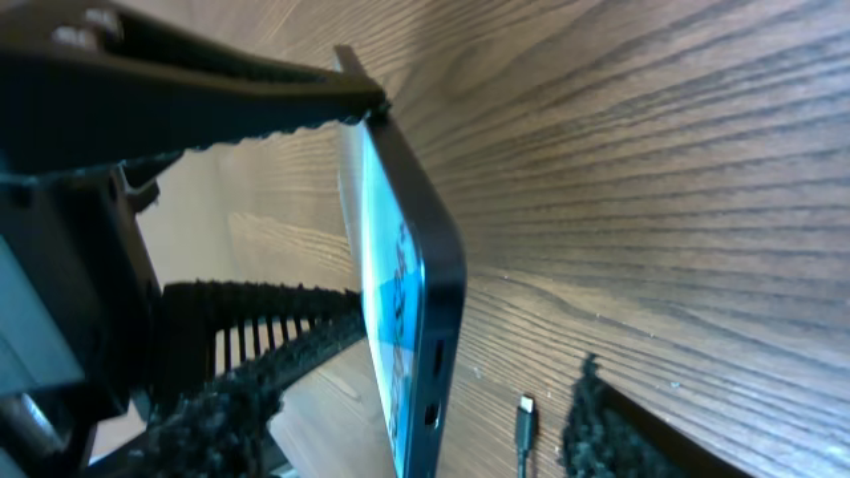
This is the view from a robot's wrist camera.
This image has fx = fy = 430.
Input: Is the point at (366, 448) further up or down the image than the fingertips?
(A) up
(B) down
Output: (B) down
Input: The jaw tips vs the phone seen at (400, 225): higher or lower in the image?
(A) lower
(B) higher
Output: (A) lower
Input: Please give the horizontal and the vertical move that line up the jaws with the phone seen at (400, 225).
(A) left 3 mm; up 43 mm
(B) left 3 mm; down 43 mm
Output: (A) left 3 mm; up 43 mm
